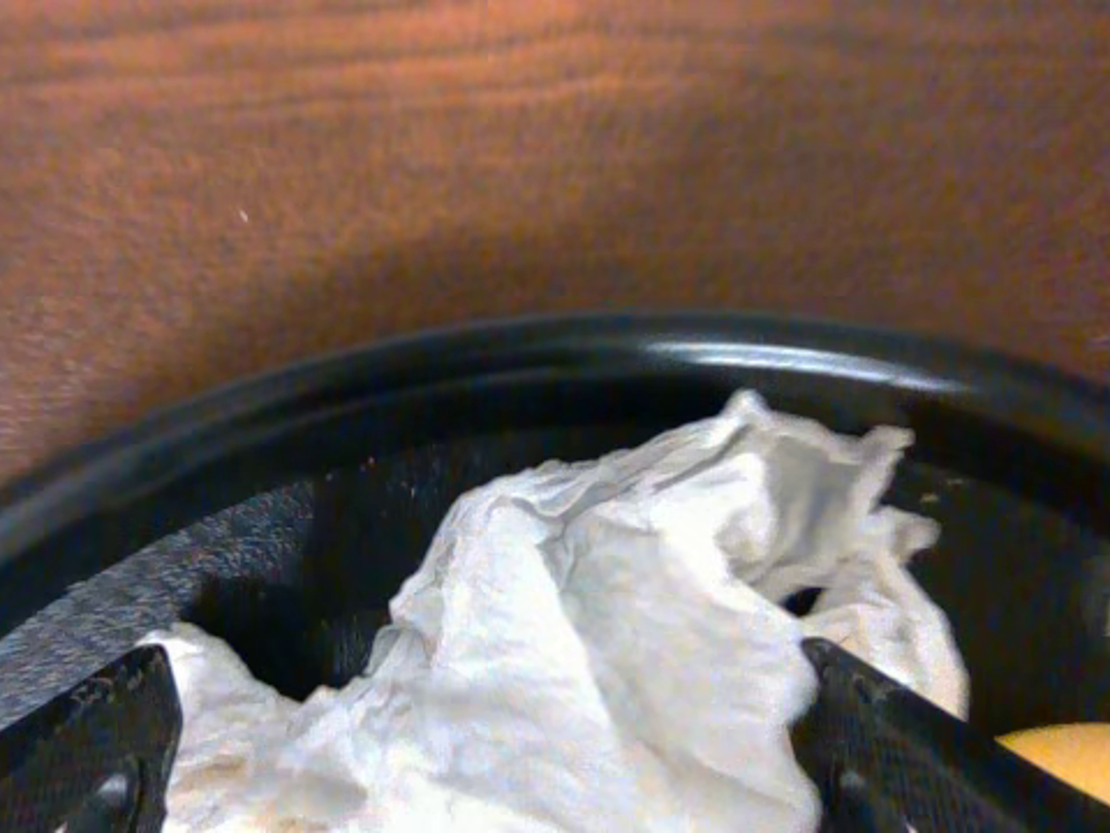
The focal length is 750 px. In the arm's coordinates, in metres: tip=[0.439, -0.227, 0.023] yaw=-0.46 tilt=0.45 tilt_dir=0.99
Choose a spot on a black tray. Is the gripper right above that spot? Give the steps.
Black tray: pixel (294, 475)
Spot straight below the gripper: (484, 684)
Error right in the picture ≈ -0.030 m
Error up in the picture ≈ 0.024 m
Picture right, in the arm's axes = (cos(yaw), sin(yaw)) = (cos(-0.46), sin(-0.46)) = (0.896, -0.444)
Picture up, in the arm's axes = (-sin(yaw), cos(yaw)) = (0.444, 0.896)
Move = error right · picture right + error up · picture up = -0.030 · (0.896, -0.444) + 0.024 · (0.444, 0.896) = (-0.016, 0.035) m
Goal = tip + move = (0.439, -0.227) + (-0.016, 0.035) = (0.423, -0.192) m
Distance to move = √((-0.016)² + 0.035²) = 0.038 m
Lined up (within 0.02 m)? 0.038 ≥ 0.02, so no
